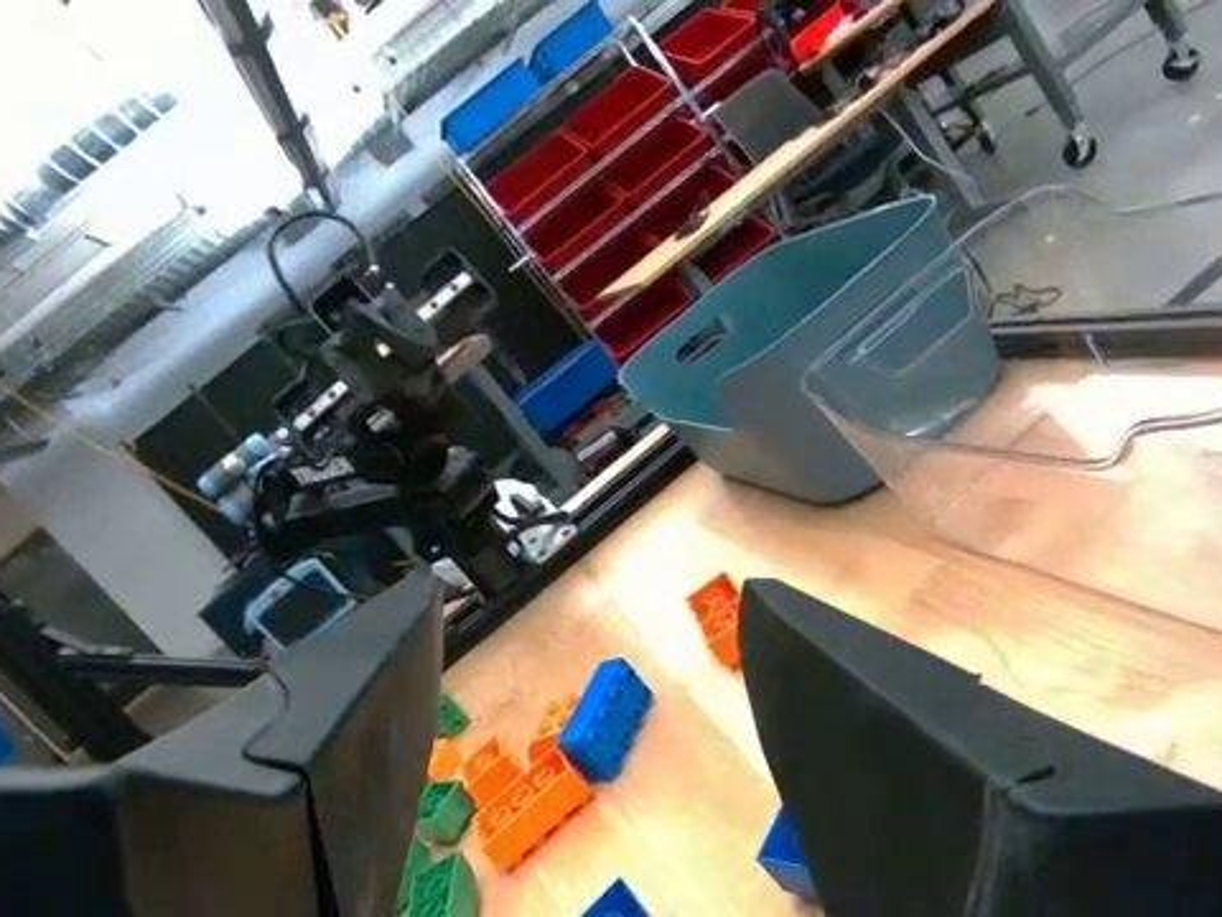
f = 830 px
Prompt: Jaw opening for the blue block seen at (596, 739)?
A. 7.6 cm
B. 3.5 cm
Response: B.

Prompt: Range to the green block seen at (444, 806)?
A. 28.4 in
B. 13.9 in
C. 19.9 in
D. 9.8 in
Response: C.

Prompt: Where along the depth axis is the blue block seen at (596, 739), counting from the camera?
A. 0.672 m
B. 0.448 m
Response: B.

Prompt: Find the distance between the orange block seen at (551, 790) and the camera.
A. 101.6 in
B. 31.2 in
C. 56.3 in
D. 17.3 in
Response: D.

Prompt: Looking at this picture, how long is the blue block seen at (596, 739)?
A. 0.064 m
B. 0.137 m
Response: A.

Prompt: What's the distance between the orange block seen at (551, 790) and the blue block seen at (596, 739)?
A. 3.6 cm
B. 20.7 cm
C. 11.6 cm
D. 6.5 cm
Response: A.

